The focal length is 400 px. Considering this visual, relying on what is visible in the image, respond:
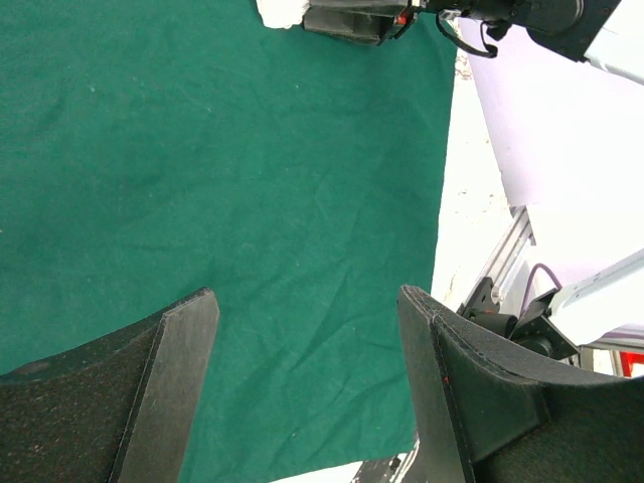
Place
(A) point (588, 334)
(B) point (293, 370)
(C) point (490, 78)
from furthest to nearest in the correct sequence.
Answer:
1. (C) point (490, 78)
2. (A) point (588, 334)
3. (B) point (293, 370)

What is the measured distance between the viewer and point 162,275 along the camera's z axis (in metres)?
0.279

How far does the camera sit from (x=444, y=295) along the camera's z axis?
0.553 m

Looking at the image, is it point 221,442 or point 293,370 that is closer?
point 221,442

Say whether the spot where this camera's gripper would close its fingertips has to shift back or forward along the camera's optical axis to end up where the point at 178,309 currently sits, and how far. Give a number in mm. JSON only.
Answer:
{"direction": "back", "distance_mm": 35}

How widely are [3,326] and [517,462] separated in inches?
10.22

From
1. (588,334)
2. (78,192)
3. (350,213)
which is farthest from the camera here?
(588,334)

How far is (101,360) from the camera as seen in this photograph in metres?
0.078

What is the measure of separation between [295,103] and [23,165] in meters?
0.222

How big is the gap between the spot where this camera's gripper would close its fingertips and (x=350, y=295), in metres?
0.270

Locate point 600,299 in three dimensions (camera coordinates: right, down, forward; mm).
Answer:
(300, 57, 427)

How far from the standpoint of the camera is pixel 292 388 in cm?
35.8

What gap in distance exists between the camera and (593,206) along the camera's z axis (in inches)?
26.96

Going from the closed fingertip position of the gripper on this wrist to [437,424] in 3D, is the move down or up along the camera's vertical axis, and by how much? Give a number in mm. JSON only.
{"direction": "down", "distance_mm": 27}

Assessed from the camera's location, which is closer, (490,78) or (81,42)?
(81,42)

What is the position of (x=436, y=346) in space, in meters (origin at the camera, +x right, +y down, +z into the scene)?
(0.028, 0.026, 0.101)

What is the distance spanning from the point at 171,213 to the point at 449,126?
0.434 meters

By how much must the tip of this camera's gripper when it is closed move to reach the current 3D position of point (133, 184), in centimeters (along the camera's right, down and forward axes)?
(-12.3, -6.1, 11.7)

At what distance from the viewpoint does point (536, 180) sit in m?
0.715

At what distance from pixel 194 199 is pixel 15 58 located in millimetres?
129

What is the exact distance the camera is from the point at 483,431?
7.2 centimetres

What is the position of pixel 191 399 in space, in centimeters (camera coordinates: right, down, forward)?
(-4.1, 4.7, 12.0)

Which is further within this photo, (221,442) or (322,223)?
(322,223)

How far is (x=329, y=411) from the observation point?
390 millimetres

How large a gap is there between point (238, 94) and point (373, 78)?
0.189 metres

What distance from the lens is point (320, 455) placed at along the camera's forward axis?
14.94 inches

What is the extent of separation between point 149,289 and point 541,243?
75.4 cm
